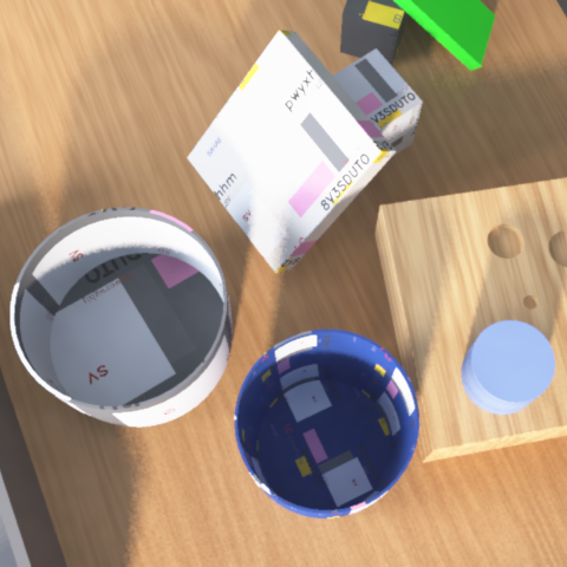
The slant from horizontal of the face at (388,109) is 0°.
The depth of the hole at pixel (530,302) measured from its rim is 0.4 centimetres.
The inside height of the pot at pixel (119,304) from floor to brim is 5.8 centimetres.
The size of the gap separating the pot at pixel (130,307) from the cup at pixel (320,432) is 2.6 centimetres.
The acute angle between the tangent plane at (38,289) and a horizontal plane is 89°.
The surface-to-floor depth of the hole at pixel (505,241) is 0.5 centimetres.
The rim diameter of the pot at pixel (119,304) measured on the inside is 10.6 centimetres.
